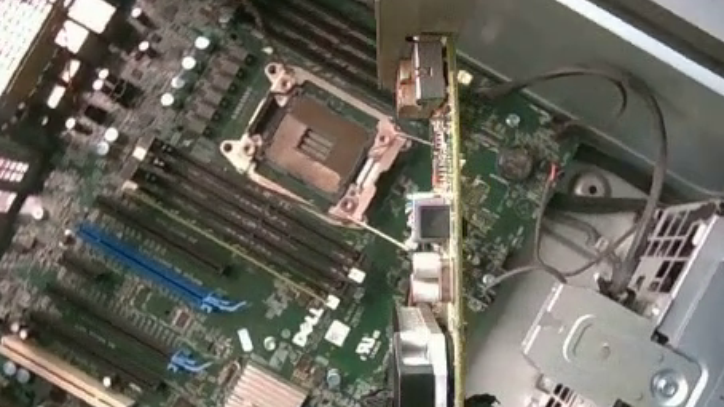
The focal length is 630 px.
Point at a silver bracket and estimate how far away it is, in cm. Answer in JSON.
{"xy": [586, 342], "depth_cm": 31.1}
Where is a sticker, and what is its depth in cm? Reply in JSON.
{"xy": [337, 334], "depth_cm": 38.8}
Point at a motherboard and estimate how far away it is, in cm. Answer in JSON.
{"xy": [198, 283], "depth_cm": 38.7}
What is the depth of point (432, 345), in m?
0.137
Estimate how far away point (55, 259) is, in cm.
38.7
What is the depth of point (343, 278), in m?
0.384
